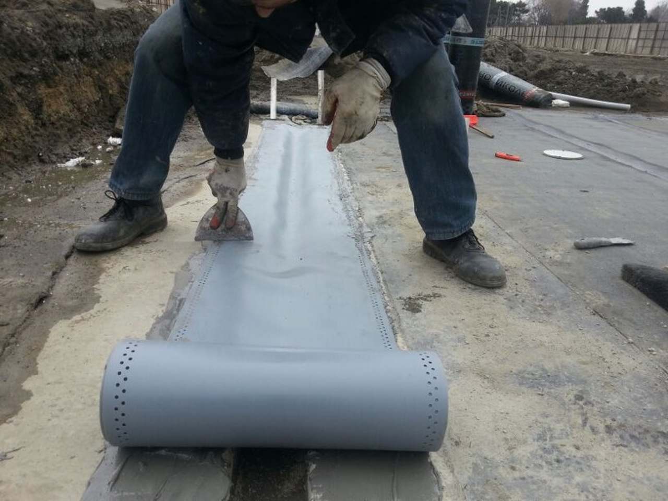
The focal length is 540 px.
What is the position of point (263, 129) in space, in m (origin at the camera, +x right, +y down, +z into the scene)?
(-0.50, -0.87, 3.84)

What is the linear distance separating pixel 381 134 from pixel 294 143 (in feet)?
2.72

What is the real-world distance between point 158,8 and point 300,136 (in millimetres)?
3933

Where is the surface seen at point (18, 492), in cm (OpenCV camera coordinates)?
(-54, 42, 92)

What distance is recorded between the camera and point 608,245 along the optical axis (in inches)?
81.7

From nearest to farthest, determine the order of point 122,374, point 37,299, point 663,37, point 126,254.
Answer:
1. point 122,374
2. point 37,299
3. point 126,254
4. point 663,37

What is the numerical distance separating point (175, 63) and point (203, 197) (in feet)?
2.74

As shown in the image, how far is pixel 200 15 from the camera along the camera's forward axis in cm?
138

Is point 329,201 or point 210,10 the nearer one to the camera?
point 210,10

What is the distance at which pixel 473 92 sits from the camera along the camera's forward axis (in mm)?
4840

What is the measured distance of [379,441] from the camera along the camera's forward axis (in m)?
0.98

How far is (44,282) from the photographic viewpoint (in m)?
1.63

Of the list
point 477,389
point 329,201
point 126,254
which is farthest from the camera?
point 329,201

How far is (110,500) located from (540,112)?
626 cm

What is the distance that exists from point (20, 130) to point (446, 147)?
95.8 inches

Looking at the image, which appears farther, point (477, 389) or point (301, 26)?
point (301, 26)

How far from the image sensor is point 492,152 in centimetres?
366

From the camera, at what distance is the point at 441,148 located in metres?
1.77

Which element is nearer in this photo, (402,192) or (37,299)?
(37,299)

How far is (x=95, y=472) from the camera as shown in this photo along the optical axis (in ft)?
3.19

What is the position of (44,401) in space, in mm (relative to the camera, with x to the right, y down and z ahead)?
(-614, 320, 1143)

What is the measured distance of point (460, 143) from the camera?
1786 millimetres

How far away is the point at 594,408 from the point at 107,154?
3002mm
